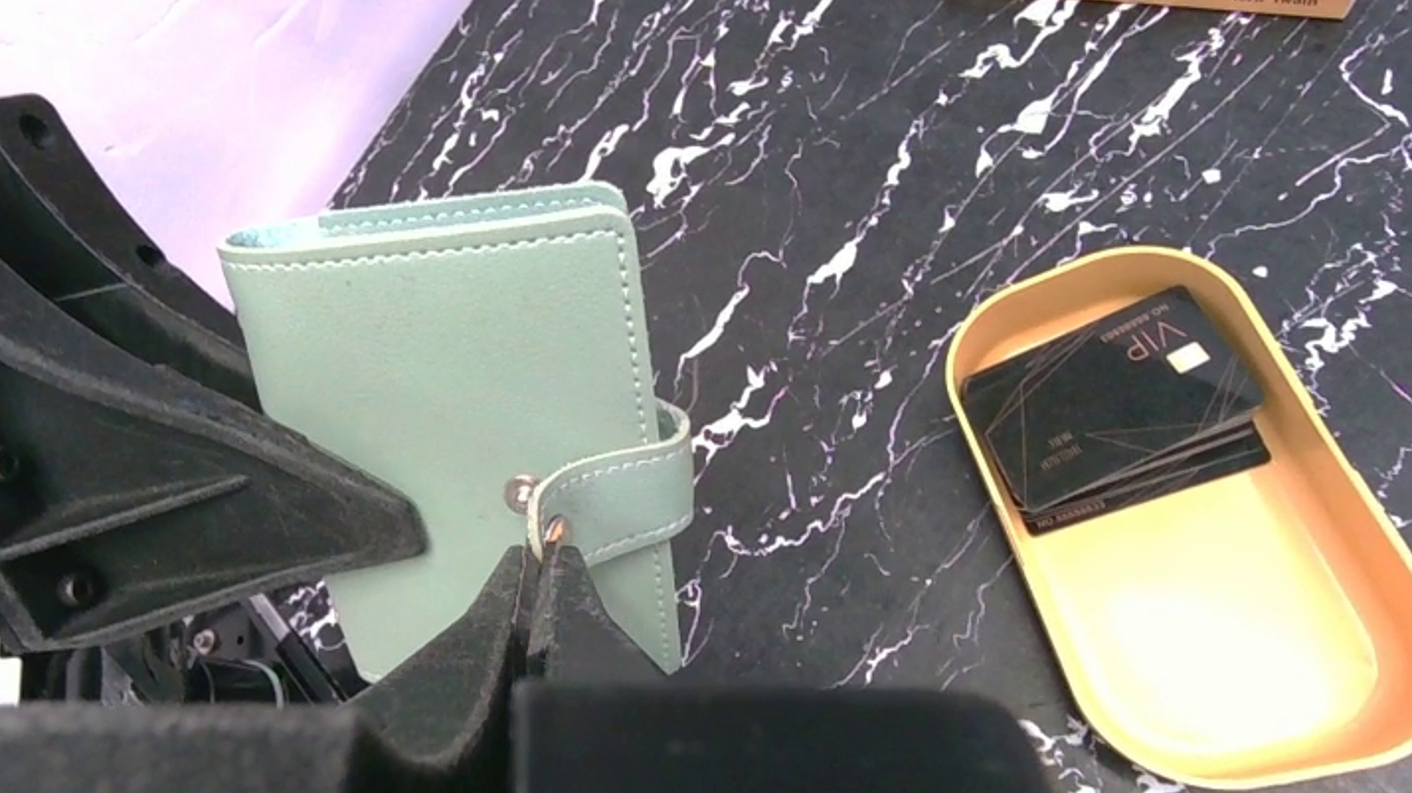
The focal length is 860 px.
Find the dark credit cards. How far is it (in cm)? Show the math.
Pixel: (1114, 400)
Opposite edges: (1081, 328), (1157, 496)
Size in pixels = sqrt((1157 - 1081)^2 + (496 - 328)^2) = 184 px
Real size ≈ 6.9 cm
Depth = focal length * real size / size in pixels = 860 * 6.9 / 184 = 32.2 cm
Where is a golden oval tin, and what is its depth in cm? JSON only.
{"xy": [1209, 653], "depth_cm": 30.2}
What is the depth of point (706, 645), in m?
0.40
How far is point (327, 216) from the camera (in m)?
0.16
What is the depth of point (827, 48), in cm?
46.8
